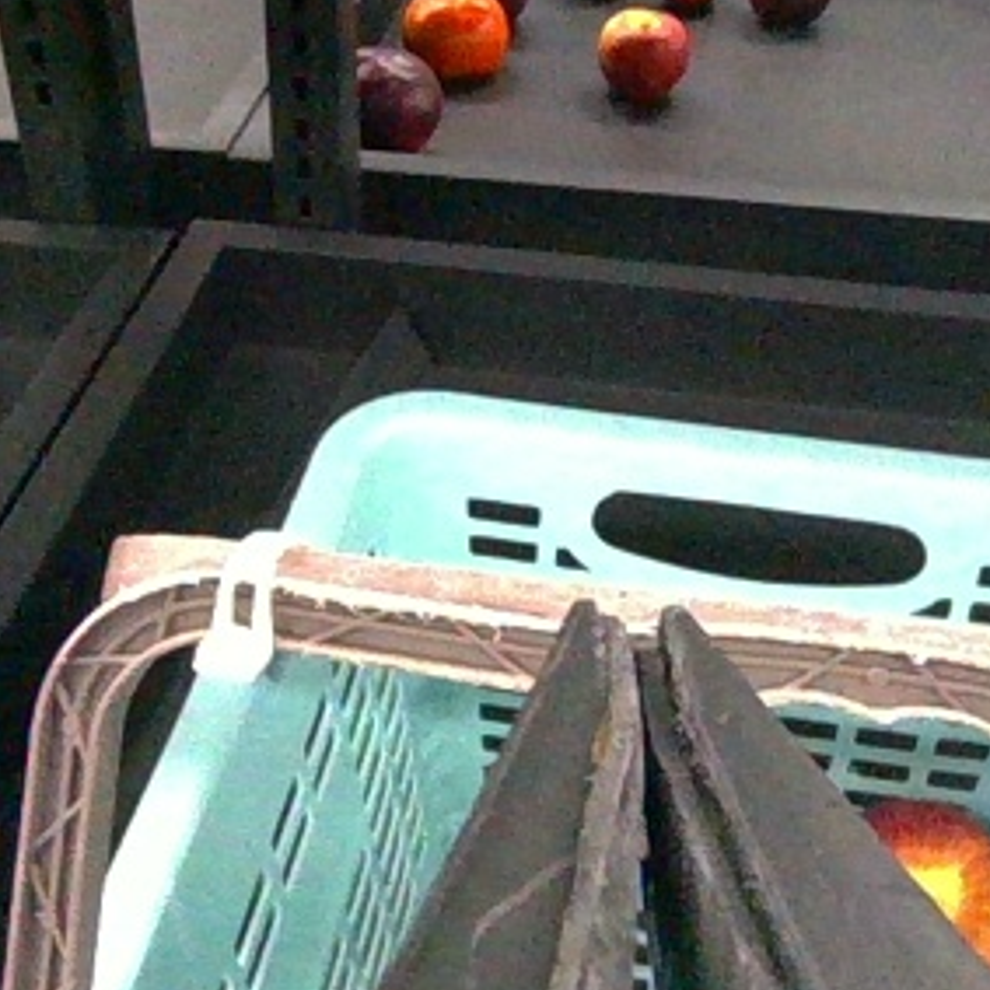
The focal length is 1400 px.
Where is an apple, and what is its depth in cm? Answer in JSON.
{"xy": [645, 50], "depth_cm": 112.2}
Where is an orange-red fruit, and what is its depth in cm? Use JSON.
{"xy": [963, 865], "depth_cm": 44.8}
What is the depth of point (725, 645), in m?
0.227
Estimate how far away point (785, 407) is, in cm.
78.4
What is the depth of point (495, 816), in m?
0.075
